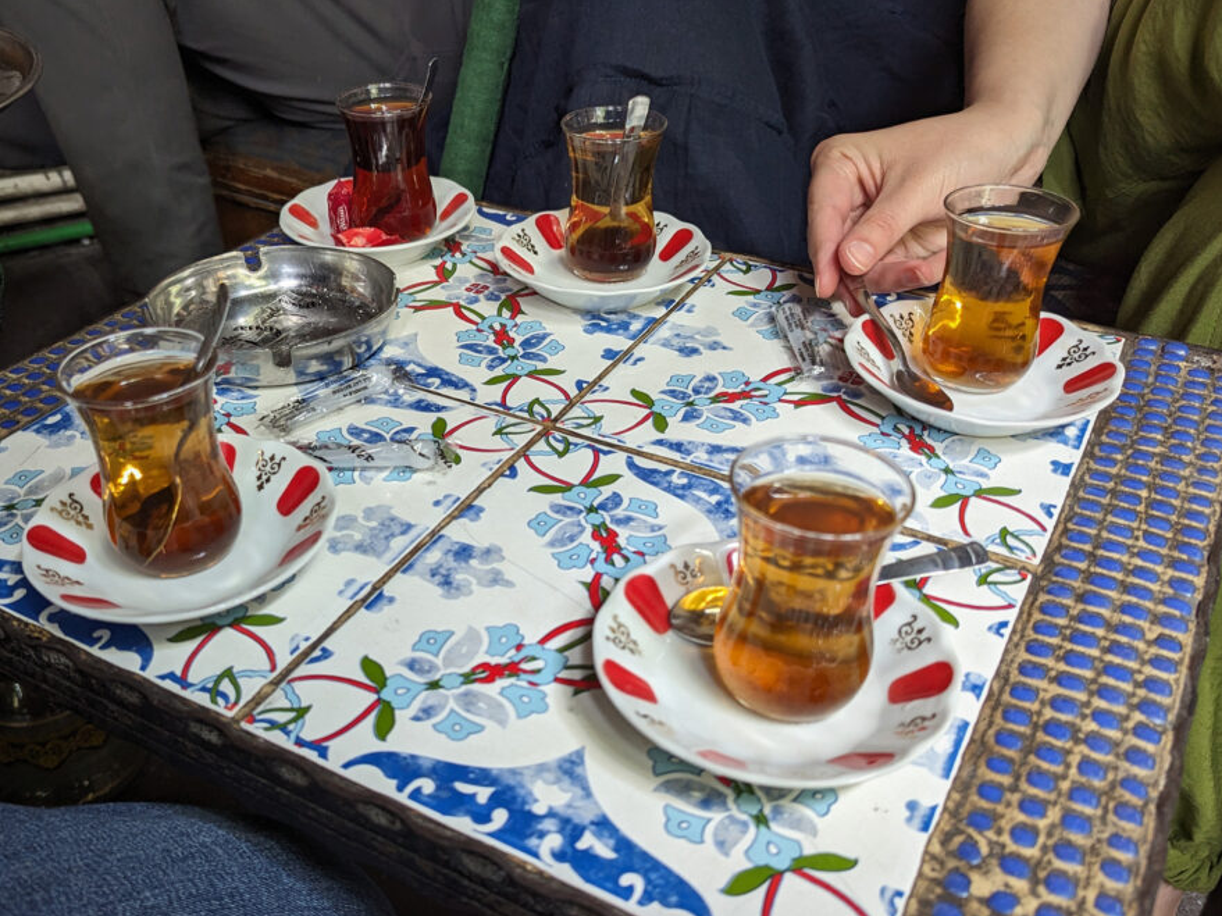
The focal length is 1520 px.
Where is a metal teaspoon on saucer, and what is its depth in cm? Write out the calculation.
Pixel: (709, 598)
Opposite edges: (670, 620), (986, 552)
Size in pixels = √((986 - 670)² + (620 - 552)²) = 323 px
Physical size ≈ 10.5 cm
Distance = focal length × physical size / size in pixels = 1520 × 10.5 / 323 = 49.4 cm
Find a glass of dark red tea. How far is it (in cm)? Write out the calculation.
Pixel: (611, 193)
Opposite edges: (609, 282), (612, 106)
Size in pixels = √((612 - 609)² + (282 - 106)²) = 176 px
Physical size ≈ 8.3 cm
Distance = focal length × physical size / size in pixels = 1520 × 8.3 / 176 = 71.7 cm
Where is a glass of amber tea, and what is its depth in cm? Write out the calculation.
Pixel: (805, 574)
Opposite edges: (780, 719), (830, 439)
Size in pixels = √((830 - 780)² + (719 - 439)²) = 284 px
Physical size ≈ 8.6 cm
Distance = focal length × physical size / size in pixels = 1520 × 8.6 / 284 = 46.0 cm
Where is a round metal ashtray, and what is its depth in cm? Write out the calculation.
Pixel: (282, 312)
Opposite edges: (146, 309), (394, 312)
Size in pixels = √((394 - 146)² + (312 - 309)²) = 248 px
Physical size ≈ 11.7 cm
Distance = focal length × physical size / size in pixels = 1520 × 11.7 / 248 = 71.7 cm
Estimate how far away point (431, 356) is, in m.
0.692
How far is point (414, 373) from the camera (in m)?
0.677
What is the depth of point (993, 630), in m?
0.507
